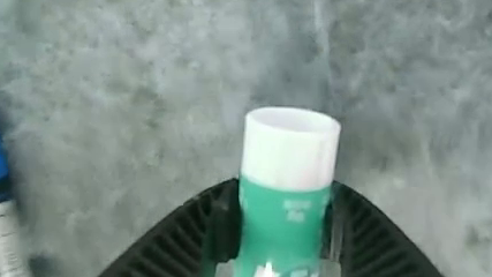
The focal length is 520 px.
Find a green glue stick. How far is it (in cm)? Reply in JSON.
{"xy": [289, 147], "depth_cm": 10.9}
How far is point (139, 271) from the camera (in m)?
0.097
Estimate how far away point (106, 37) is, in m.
0.133
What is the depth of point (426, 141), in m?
0.129
